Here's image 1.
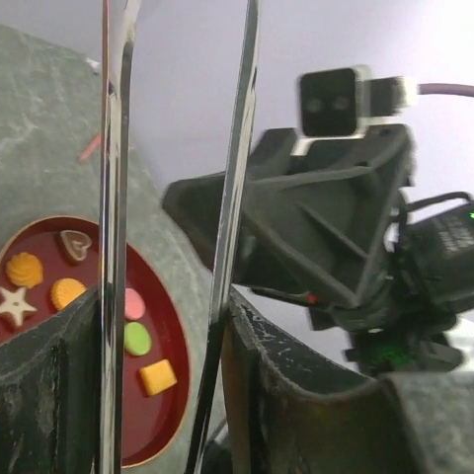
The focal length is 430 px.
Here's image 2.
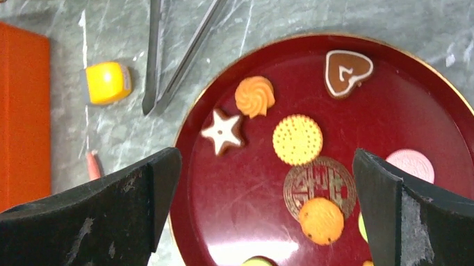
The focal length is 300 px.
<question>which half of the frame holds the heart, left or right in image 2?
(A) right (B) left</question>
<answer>A</answer>
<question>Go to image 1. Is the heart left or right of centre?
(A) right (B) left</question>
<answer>B</answer>
